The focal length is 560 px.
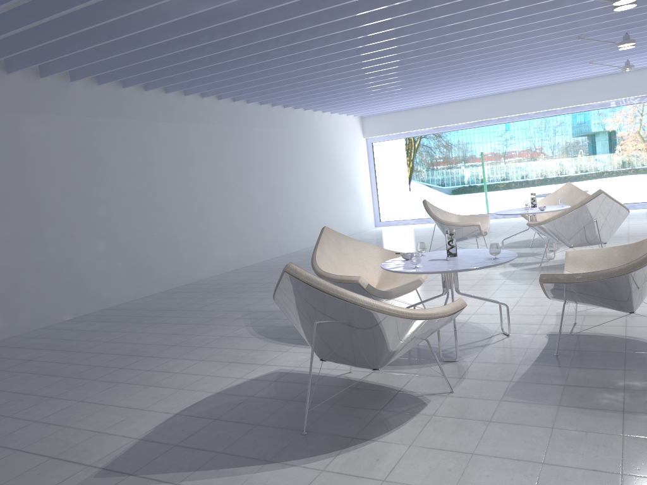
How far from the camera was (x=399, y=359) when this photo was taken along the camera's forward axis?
3327 millimetres

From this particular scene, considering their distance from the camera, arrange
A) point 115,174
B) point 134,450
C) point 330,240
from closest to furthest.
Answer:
point 134,450 → point 330,240 → point 115,174

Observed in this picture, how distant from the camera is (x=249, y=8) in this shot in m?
4.36

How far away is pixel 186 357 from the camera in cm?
388

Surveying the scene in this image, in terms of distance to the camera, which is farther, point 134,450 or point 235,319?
point 235,319

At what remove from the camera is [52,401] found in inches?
129

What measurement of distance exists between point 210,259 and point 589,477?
6.37 metres

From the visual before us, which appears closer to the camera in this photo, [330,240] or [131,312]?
[330,240]

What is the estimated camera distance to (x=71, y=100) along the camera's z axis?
233 inches

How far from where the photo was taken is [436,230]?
10.5 m

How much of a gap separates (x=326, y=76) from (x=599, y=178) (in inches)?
295

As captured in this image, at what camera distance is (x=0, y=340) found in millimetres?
5111

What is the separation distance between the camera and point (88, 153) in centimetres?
609

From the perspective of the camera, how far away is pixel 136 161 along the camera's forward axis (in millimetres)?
6665

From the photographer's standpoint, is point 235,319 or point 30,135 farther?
point 30,135

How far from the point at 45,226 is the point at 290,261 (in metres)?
3.66

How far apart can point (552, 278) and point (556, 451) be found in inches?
43.2

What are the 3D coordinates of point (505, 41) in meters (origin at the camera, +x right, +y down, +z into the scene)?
(2.09, -2.31, 6.44)

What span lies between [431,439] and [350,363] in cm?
51

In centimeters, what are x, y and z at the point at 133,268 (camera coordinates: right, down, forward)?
(-222, 31, 655)

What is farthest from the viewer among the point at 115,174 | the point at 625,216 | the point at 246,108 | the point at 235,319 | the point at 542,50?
the point at 246,108

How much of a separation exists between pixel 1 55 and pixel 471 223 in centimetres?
489

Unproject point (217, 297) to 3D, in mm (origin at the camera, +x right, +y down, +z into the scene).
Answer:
(-1157, 594, 6090)
